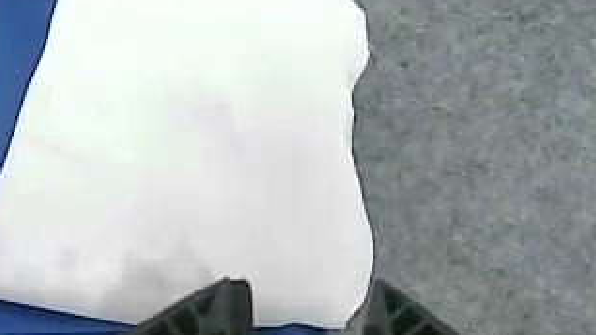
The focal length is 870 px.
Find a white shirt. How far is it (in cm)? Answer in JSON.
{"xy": [186, 152], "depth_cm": 30.5}
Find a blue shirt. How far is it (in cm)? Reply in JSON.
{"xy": [18, 64], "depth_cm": 32.2}
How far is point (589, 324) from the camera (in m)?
0.353
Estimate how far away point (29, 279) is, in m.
0.278
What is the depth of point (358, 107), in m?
0.366
